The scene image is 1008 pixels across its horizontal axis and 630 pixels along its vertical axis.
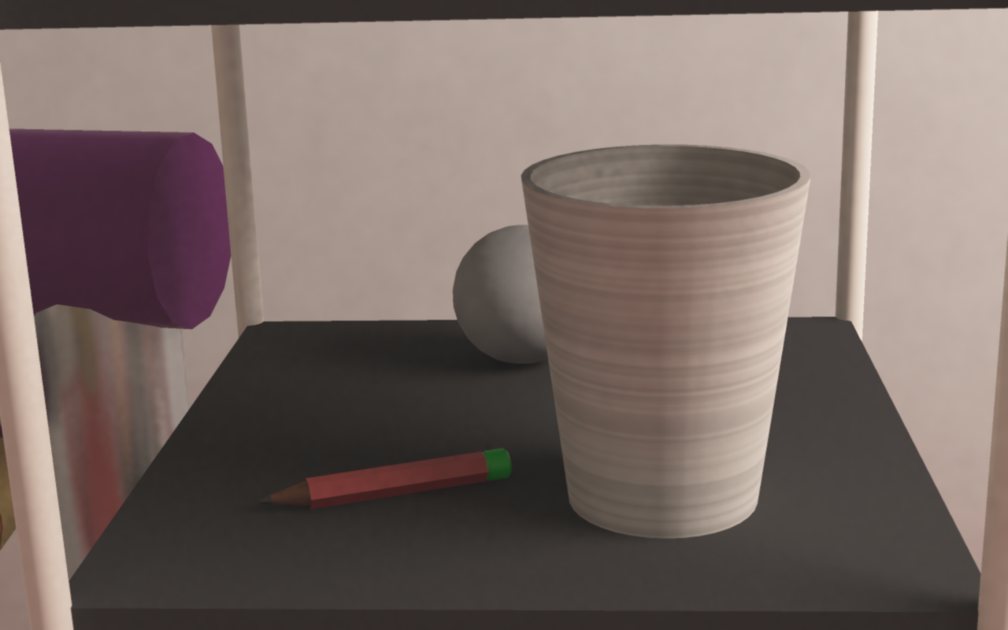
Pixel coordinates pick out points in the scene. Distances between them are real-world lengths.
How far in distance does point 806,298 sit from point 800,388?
56.7 centimetres

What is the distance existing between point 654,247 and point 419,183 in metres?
0.76

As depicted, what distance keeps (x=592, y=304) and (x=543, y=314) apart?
1.17 inches

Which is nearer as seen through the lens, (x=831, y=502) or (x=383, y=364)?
(x=831, y=502)

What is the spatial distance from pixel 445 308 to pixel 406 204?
89mm

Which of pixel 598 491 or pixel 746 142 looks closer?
pixel 598 491

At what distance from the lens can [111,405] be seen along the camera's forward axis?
0.71 m

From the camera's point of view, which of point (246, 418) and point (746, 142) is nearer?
point (246, 418)

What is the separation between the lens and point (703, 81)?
3.604ft

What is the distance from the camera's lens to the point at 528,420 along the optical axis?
21.95 inches

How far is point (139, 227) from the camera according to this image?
66.5 centimetres

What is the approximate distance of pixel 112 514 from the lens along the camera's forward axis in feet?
2.38

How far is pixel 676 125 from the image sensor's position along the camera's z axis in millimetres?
1112

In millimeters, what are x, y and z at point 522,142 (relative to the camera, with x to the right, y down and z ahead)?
(14, -132, 1138)

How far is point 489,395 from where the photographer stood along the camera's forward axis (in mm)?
583

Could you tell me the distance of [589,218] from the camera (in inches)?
16.75

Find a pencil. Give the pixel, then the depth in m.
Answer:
(394, 479), 0.492 m

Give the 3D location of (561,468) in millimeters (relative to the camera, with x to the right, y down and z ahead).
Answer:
(20, 53, 514)
